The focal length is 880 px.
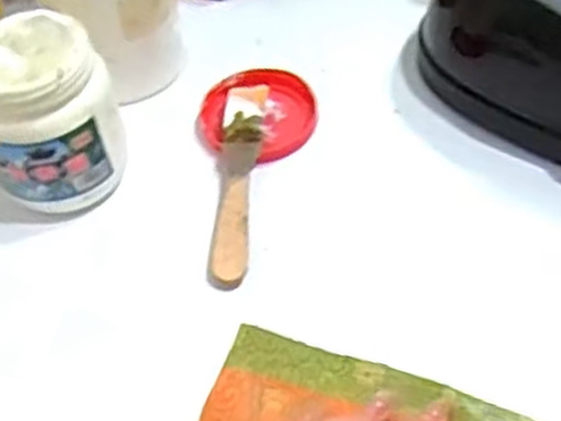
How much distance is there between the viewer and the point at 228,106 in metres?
0.525

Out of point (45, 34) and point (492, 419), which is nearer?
point (492, 419)

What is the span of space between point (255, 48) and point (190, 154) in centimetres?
10.3

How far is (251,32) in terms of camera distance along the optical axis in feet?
1.964

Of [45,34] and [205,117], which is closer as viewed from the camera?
[45,34]

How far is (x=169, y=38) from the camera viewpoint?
55.0 cm

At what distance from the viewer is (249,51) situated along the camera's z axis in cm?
58.5

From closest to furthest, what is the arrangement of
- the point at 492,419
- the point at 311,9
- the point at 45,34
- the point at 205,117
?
the point at 492,419 < the point at 45,34 < the point at 205,117 < the point at 311,9

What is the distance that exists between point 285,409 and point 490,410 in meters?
0.094

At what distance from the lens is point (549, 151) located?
499mm

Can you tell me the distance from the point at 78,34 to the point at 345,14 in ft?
0.702

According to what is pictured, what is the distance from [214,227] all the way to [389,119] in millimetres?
128

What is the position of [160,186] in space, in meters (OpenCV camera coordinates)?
(-0.070, -0.014, 0.512)

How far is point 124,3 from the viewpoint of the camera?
1.689ft

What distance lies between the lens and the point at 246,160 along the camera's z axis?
19.72 inches

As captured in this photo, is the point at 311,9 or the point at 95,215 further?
the point at 311,9

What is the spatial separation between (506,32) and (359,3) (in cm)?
11.8

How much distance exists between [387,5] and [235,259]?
0.242m

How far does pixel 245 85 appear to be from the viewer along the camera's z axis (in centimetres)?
54.6

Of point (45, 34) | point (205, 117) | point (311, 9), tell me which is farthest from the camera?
point (311, 9)

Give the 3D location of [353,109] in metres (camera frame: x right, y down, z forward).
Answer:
(0.044, -0.061, 0.537)

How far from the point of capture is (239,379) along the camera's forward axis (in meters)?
0.424

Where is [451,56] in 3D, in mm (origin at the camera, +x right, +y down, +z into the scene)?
(104, -94, 538)
